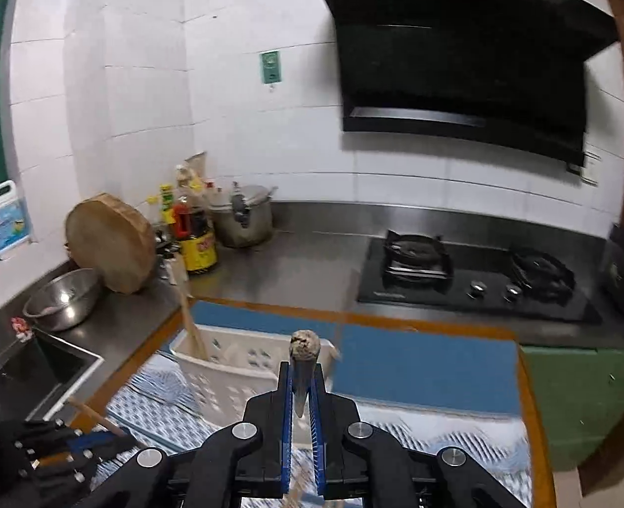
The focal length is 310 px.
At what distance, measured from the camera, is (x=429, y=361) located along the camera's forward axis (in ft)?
1.529

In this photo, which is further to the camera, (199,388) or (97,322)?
(97,322)

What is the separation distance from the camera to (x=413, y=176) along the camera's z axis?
1.019m

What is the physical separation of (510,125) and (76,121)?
4.754 feet

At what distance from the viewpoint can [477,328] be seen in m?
0.569

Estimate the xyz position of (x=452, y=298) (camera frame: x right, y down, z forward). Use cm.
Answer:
(35.8, 10.4, 70.9)

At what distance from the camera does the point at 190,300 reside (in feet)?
2.486

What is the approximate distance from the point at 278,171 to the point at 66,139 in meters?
0.833

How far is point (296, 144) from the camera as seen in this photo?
1079 mm

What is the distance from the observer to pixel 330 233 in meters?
1.151

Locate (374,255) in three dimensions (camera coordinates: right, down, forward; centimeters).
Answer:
(19.8, 0.2, 96.2)

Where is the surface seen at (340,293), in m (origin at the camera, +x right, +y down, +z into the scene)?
(0.072, 0.099, 0.755)

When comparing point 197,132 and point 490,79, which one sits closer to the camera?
point 490,79

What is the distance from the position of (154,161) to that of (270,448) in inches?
43.66

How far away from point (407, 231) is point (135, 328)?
3.045ft

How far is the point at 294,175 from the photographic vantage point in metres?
1.128

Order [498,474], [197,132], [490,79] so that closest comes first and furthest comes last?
[498,474]
[490,79]
[197,132]

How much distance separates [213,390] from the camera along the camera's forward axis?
0.336 meters

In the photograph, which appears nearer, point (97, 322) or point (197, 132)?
point (97, 322)

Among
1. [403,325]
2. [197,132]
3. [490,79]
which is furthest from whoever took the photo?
[197,132]

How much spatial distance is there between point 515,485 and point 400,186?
96.6 cm

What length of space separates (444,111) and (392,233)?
0.451 metres

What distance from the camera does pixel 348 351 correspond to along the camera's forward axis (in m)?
0.513
